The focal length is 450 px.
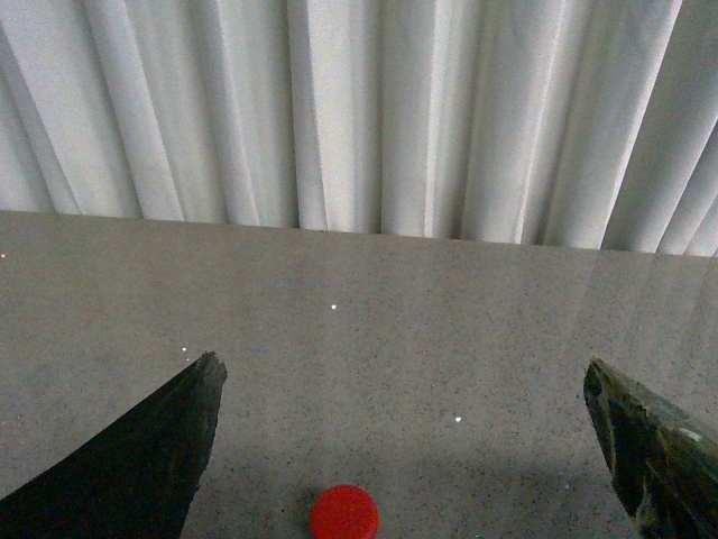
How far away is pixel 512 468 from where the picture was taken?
1.153 feet

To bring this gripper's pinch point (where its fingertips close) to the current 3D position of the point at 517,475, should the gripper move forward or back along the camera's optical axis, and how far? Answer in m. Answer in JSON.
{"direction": "forward", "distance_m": 0.245}

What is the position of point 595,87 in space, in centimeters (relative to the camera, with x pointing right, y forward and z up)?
(29.5, 55.4, 23.6)

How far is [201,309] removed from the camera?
1.769 feet

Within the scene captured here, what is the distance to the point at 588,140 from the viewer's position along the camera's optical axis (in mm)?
587

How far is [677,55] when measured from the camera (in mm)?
528

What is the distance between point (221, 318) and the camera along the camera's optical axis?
52.3 centimetres

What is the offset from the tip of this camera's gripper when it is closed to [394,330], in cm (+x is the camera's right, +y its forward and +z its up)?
(3.1, 40.2, -4.0)

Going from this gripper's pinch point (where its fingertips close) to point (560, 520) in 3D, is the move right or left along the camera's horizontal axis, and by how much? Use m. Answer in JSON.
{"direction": "right", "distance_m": 0.134}

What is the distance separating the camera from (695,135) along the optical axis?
55.2 centimetres

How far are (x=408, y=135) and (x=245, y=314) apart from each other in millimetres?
321

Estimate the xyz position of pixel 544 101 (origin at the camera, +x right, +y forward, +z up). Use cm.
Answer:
(23.9, 57.1, 22.4)

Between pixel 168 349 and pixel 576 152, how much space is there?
1.870 feet

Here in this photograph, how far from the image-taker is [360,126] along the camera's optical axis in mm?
634

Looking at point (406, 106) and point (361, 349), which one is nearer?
point (361, 349)

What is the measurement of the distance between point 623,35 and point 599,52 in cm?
3.0

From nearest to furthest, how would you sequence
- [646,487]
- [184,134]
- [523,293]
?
[646,487]
[523,293]
[184,134]

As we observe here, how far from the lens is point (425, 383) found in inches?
17.02

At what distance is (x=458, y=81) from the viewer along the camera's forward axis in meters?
0.588

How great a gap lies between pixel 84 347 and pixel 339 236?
382mm

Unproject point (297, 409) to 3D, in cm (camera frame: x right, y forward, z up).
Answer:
(-5.5, 40.4, -12.0)

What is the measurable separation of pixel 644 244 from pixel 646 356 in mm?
257

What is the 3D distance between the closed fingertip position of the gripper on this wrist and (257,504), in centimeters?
27.9

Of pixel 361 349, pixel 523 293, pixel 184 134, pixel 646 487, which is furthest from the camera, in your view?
pixel 184 134

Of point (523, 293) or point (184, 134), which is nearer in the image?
point (523, 293)

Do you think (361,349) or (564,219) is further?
(564,219)

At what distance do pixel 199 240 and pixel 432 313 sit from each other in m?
0.395
